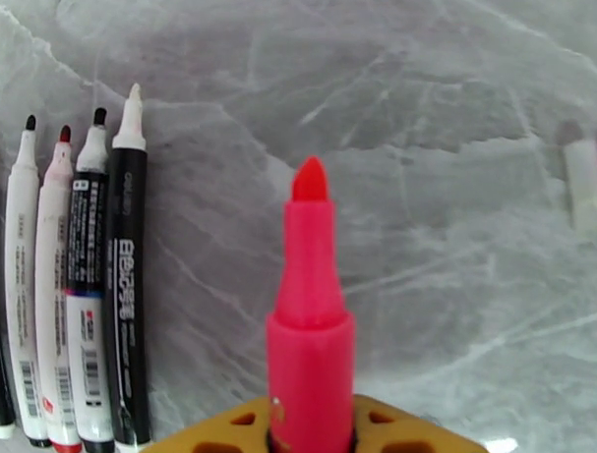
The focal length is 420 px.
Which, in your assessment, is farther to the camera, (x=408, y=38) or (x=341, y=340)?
(x=408, y=38)

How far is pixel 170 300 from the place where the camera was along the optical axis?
141mm

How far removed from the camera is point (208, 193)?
5.65 inches

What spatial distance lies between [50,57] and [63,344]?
125 millimetres

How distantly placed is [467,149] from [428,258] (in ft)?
0.141

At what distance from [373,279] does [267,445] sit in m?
0.079

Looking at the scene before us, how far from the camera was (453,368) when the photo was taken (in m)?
0.136

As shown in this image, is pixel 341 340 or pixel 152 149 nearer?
pixel 341 340

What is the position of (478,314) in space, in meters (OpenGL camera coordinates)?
(0.065, -0.032, -0.137)

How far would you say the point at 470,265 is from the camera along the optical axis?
0.138 m

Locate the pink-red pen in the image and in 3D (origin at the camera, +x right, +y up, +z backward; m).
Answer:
(310, 293), at (0.002, -0.010, -0.062)

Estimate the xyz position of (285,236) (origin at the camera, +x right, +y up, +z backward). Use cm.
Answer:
(-0.2, -0.2, -6.3)

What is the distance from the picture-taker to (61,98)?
149 millimetres

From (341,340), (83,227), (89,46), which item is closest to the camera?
(341,340)

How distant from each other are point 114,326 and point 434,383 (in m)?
0.114

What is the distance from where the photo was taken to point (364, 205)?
14.1 cm

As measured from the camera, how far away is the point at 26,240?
0.133 meters

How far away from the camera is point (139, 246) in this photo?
13.5cm
